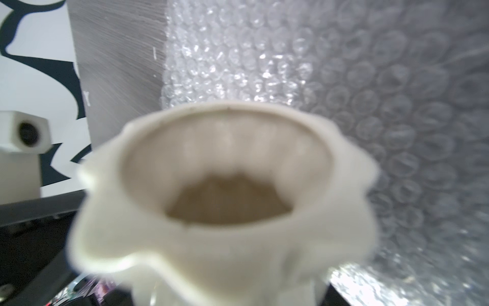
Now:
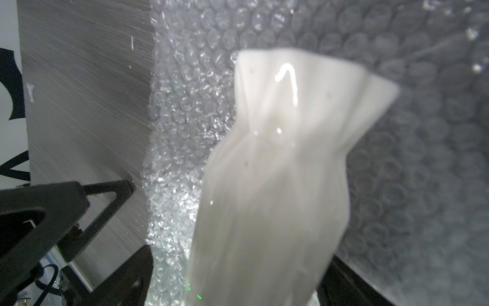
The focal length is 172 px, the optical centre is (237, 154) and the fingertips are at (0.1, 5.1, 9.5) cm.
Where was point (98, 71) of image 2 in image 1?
[131, 80]
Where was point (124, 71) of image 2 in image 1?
[150, 80]
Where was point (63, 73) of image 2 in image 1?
[106, 82]
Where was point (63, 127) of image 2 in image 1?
[111, 126]
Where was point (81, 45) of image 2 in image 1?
[117, 56]
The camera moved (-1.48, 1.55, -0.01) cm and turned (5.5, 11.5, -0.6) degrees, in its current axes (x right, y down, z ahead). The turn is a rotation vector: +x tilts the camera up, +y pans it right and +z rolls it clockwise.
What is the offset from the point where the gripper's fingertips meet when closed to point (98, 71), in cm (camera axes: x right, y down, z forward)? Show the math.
Match in image 1: (131, 80)
Lens distortion: small
With the camera's turn undone = (131, 80) rotated by (-5.5, -11.5, 0.6) degrees = (83, 87)
Disparity in y = 87 − 71 = 16 px
Pixels from centre = 87 − 154 = -67 px
Depth = (focal length × move down − pixels from centre × move ahead) ÷ disparity = (172 × 1.55 − (-67) × (-0.01)) ÷ 16 = (266.6 − 0.67) ÷ 16 = 265.93 ÷ 16 = 16.6 cm
Right of the camera ≈ -13.5 cm
Down from the camera ≈ -7.4 cm
From the fingertips = (right, down, depth) − fingertips = (-13.5, -7.4, 16.6) − (0.1, 5.1, 9.5) = (-13.6, -12.5, 7.1) cm
Between the fingers? no
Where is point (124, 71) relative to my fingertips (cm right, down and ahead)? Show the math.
Match in image 1: (150, 80)
Lens distortion: small
With the camera's turn undone = (150, 80) rotated by (-5.5, -11.5, 0.6) degrees = (107, 89)
Disparity in y = 89 − 71 = 18 px
Pixels from centre = 89 − 154 = -65 px
Depth = (focal length × move down − pixels from centre × move ahead) ÷ disparity = (172 × 1.55 − (-65) × (-0.01)) ÷ 18 = (266.6 − 0.65) ÷ 18 = 265.95 ÷ 18 = 14.8 cm
Right of the camera ≈ -9.7 cm
Down from the camera ≈ -6.7 cm
From the fingertips = (right, down, depth) − fingertips = (-9.7, -6.7, 14.8) − (0.1, 5.1, 9.5) = (-9.8, -11.8, 5.3) cm
Between the fingers? no
